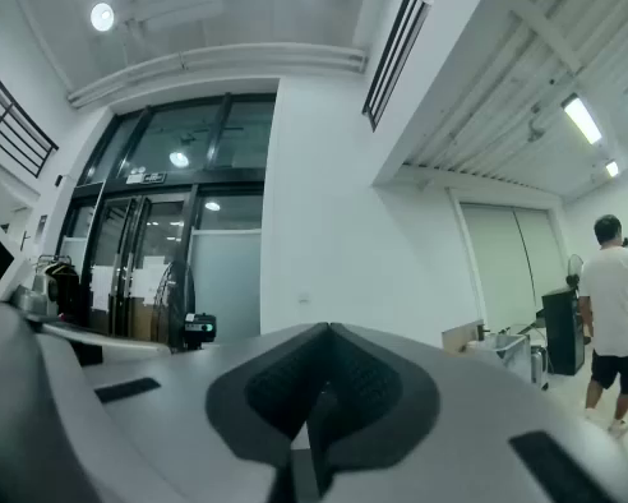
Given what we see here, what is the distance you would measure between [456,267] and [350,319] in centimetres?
134.7

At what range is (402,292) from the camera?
1.731m

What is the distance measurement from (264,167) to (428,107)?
1.890 m

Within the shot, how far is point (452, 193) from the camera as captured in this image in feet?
6.795

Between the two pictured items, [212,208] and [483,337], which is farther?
[212,208]

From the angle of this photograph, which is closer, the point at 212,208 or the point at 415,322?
the point at 415,322

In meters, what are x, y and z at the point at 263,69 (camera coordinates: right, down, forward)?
(-0.936, -3.031, 2.403)

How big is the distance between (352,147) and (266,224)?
1416 mm

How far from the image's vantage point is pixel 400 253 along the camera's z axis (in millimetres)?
1826

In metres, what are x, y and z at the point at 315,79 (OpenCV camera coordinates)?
(-0.028, -2.826, 2.469)

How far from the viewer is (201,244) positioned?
6.780ft

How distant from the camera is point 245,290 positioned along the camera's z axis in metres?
1.952

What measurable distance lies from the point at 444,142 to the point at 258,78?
9.902 ft

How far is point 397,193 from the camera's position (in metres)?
2.004

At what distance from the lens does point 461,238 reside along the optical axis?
1.938 metres

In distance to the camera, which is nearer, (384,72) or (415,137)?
(415,137)

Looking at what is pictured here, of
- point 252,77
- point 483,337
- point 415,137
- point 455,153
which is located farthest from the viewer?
point 252,77

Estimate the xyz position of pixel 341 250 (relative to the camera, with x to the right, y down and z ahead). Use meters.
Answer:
(0.258, -0.004, 1.797)

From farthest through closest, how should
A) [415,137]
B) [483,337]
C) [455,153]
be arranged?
[455,153]
[483,337]
[415,137]

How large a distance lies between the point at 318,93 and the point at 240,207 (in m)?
2.073

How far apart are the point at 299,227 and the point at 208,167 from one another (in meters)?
1.643

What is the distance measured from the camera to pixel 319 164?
202.0 centimetres

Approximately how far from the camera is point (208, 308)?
6.220ft
